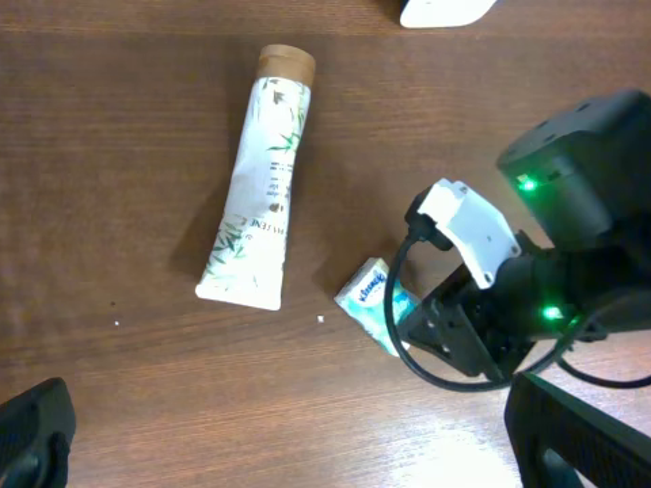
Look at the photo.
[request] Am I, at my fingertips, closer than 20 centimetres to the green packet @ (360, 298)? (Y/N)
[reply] N.
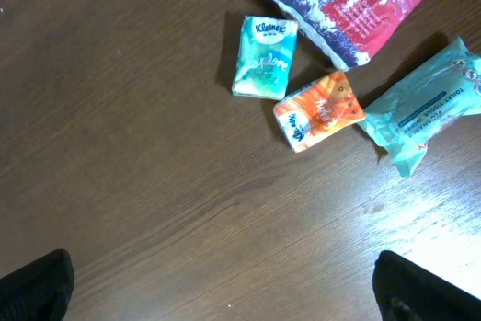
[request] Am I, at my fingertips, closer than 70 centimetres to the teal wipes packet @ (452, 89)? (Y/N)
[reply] Y.
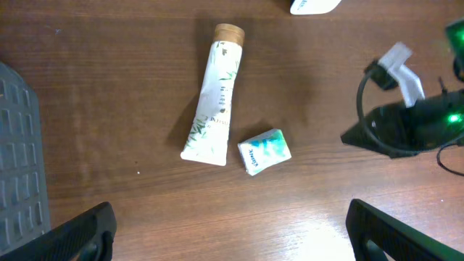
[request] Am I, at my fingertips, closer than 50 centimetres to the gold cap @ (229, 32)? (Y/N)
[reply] Y.
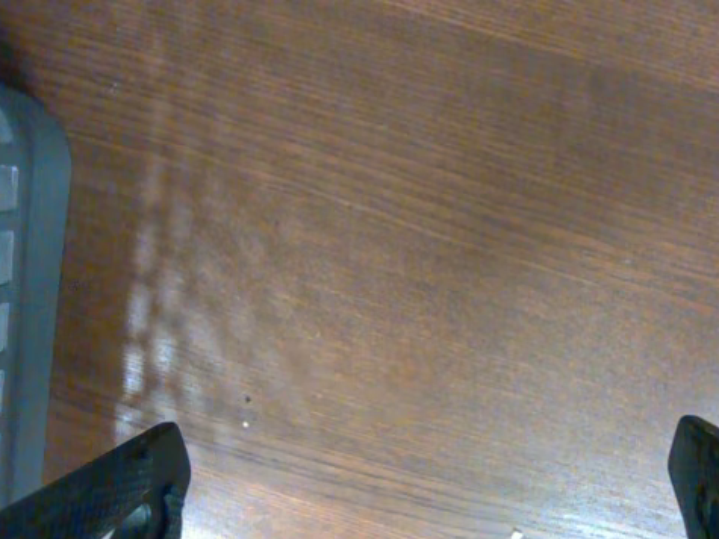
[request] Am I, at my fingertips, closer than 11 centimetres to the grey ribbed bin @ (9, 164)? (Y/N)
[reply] N.
